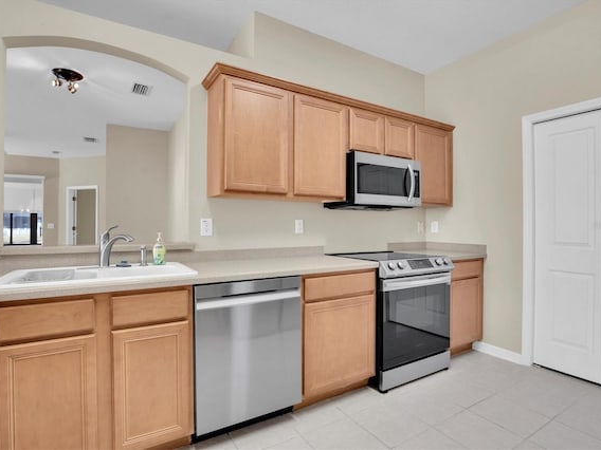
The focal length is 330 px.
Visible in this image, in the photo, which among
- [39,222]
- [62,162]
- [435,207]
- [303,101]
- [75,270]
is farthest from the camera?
[39,222]

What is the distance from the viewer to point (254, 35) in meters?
2.64

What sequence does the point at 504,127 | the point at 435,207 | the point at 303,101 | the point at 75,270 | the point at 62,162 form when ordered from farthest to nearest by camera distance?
the point at 62,162 > the point at 435,207 > the point at 504,127 > the point at 303,101 > the point at 75,270

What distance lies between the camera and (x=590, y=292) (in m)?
2.56

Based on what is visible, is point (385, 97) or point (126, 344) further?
point (385, 97)

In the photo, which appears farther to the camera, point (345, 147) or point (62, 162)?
point (62, 162)

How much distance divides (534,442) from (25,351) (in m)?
2.55

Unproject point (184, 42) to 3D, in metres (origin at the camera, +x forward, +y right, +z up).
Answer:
(2.40, -0.84, 1.32)

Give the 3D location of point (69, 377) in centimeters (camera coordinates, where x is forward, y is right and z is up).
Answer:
(144, -102, -67)

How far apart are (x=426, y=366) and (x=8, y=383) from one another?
8.40 feet

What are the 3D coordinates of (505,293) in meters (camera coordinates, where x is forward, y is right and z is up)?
(3.05, 1.84, -0.61)

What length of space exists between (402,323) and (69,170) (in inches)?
321

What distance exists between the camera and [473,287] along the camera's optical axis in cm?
312

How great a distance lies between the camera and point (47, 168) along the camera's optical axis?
747 centimetres

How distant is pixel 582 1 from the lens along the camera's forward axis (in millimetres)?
2554

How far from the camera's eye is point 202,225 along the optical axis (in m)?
2.44

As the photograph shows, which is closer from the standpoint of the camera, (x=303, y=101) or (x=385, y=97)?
(x=303, y=101)

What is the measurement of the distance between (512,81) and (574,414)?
8.54ft

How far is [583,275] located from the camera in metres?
2.60

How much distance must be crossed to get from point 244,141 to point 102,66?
7.37ft

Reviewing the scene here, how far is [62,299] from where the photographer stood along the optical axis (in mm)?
1429

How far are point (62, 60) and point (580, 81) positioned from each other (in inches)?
179

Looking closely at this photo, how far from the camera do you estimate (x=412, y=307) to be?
100 inches
